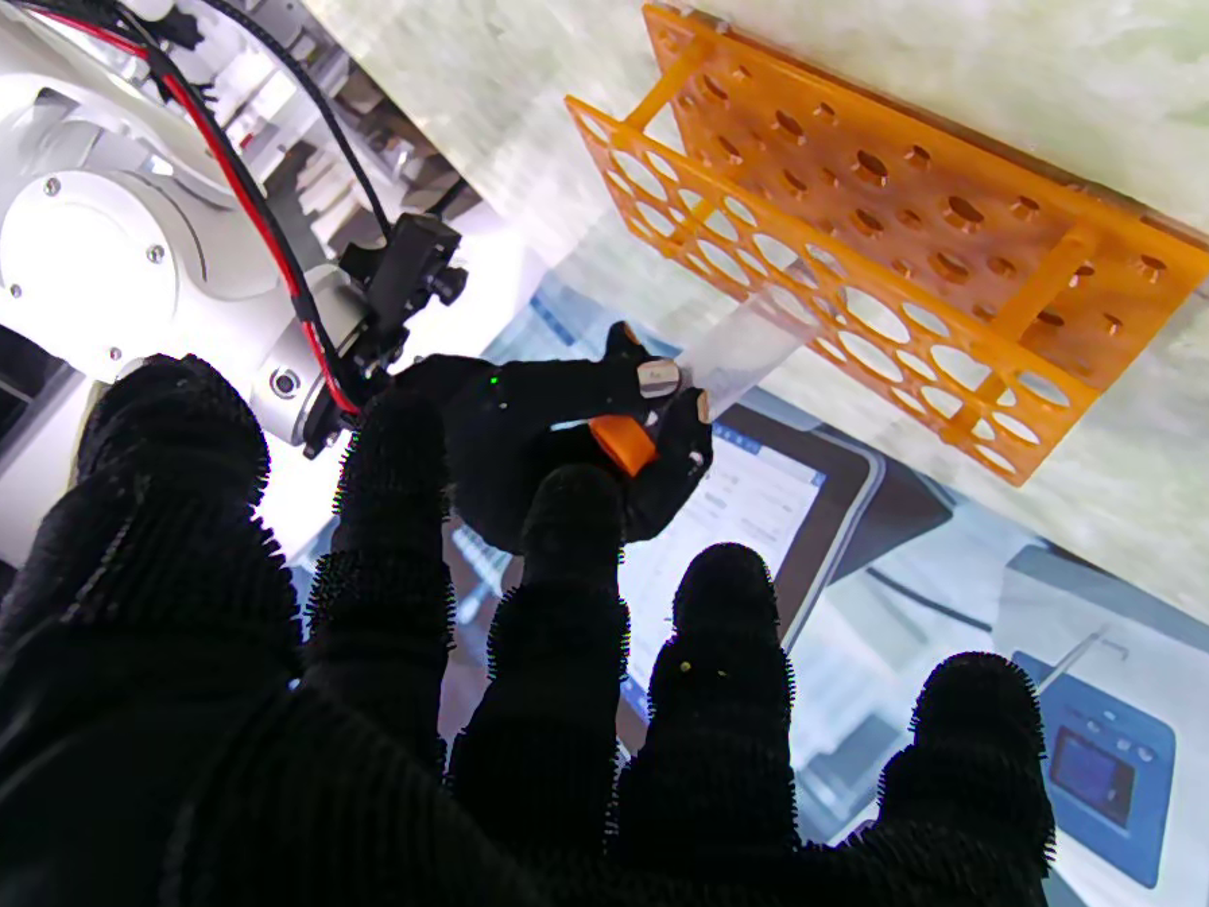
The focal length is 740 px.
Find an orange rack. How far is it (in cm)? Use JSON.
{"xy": [981, 287], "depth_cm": 27.2}
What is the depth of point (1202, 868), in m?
0.445
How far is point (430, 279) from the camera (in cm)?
30.4
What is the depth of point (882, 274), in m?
0.224
